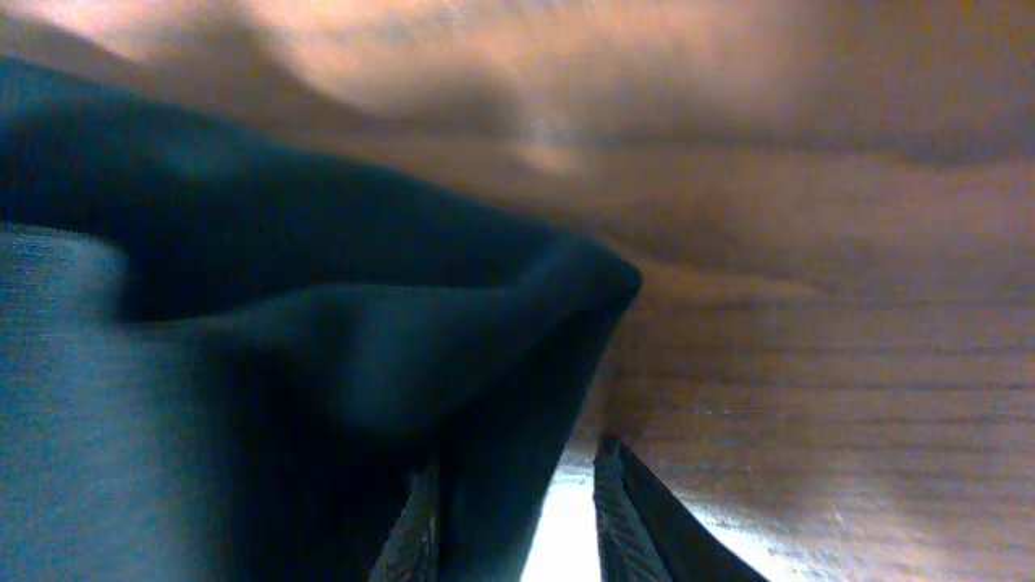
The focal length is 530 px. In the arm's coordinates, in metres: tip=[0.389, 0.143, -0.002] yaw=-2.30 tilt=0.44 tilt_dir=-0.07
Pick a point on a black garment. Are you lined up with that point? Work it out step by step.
Black garment: pixel (288, 324)
Going straight down, the gripper lands at: (520, 467)
Offset right in the image ≈ -0.047 m
Offset up in the image ≈ 0.027 m
Image right, in the arm's axes = (cos(yaw), sin(yaw)) = (cos(-2.30), sin(-2.30)) = (-0.666, -0.746)
Image up, in the arm's axes = (-sin(yaw), cos(yaw)) = (0.746, -0.666)
Move = offset right × image right + offset up × image up = -0.047 × (-0.666, -0.746) + 0.027 × (0.746, -0.666) = (0.051, 0.017) m
Goal = tip + move = (0.389, 0.143) + (0.051, 0.017) = (0.440, 0.160) m
Distance to move = √(0.051² + 0.017²) = 0.054 m
Lined up (within 0.02 m)? 0.054 ≥ 0.02, so no
